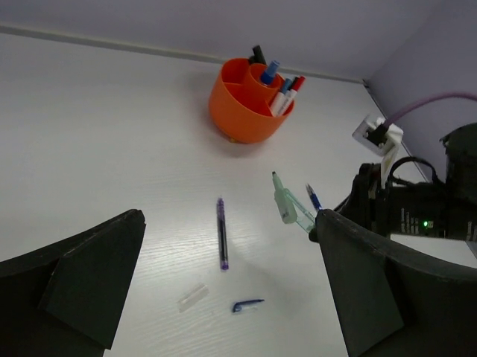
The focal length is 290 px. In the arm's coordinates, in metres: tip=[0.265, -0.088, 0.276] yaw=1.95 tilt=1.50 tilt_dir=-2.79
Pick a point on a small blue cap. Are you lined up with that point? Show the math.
Small blue cap: at (267, 77)
Where the gripper would land, going straight down: (151, 311)
Gap right in the picture ≈ 0.113 m
Gap up in the picture ≈ 0.352 m
Picture right, in the arm's axes = (cos(yaw), sin(yaw)) = (cos(1.95), sin(1.95)) = (-0.370, 0.929)
Picture up, in the arm's axes = (-sin(yaw), cos(yaw)) = (-0.929, -0.370)
Move = gap right × picture right + gap up × picture up = 0.113 × (-0.370, 0.929) + 0.352 × (-0.929, -0.370) = (-0.369, -0.025) m
Goal = tip + move = (0.265, -0.088) + (-0.369, -0.025) = (-0.104, -0.113) m
Length of the move = √((-0.369)² + (-0.025)²) = 0.370 m
Lined up (within 0.02 m)? 0.370 ≥ 0.02, so no
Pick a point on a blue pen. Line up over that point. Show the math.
Blue pen: at (315, 201)
Where the gripper would land, going straight down: (151, 311)
Gap right in the picture ≈ 0.271 m
Gap up in the picture ≈ 0.215 m
Picture right, in the arm's axes = (cos(yaw), sin(yaw)) = (cos(1.95), sin(1.95)) = (-0.370, 0.929)
Picture up, in the arm's axes = (-sin(yaw), cos(yaw)) = (-0.929, -0.370)
Move = gap right × picture right + gap up × picture up = 0.271 × (-0.370, 0.929) + 0.215 × (-0.929, -0.370) = (-0.300, 0.172) m
Goal = tip + move = (0.265, -0.088) + (-0.300, 0.172) = (-0.035, 0.084) m
Length of the move = √((-0.300)² + 0.172²) = 0.346 m
Lined up before the move (within 0.02 m)? 0.346 ≥ 0.02, so no
